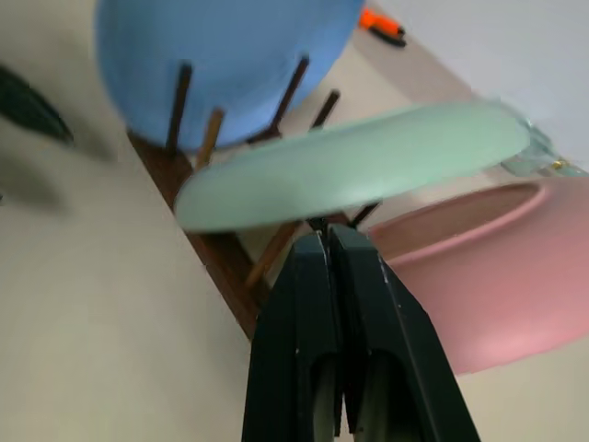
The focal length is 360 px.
How far apart are the point at <486, 251> and the point at <269, 57> in real space, point to point? Answer in a sentence.
Answer:
The vector from the point at <486, 251> to the point at <269, 57> has a length of 21.7 centimetres.
Estimate the distance between the camera and the point at <157, 213>. Tell me briefly.
Answer:
The point at <157, 213> is at a depth of 26.6 centimetres.
Along the viewing direction, how far away is the point at <503, 207>? Tell me briefly.
Answer:
The camera depth at the point at <503, 207> is 14.9 centimetres.
Can you estimate how far the point at <483, 224> is from the point at <231, 303>? Answer in a sentence.
Answer:
The direct distance between the point at <231, 303> and the point at <483, 224> works out to 15.6 centimetres.
How far off is the point at <422, 252> from the point at <503, 207>? Answer in a sentence.
Answer:
The point at <503, 207> and the point at <422, 252> sit about 4.2 centimetres from each other.
Which of these two is further from the camera: the point at <269, 57>, the point at <231, 303>? Answer in a sentence.
Answer:
Between the point at <269, 57> and the point at <231, 303>, the one lying at greater depth is the point at <269, 57>.
Estimate the distance between the camera and the point at <422, 252>. Answer in a sentence.
Answer:
In camera coordinates, the point at <422, 252> has a depth of 14.0 centimetres.
